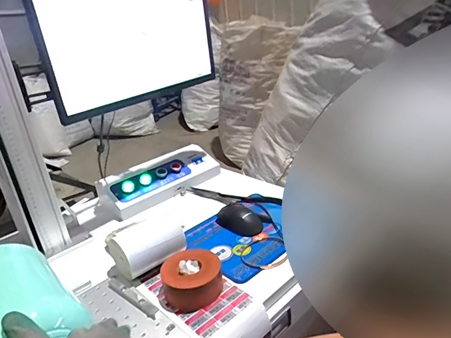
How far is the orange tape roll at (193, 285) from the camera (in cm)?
58.0
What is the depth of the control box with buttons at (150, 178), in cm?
93.5
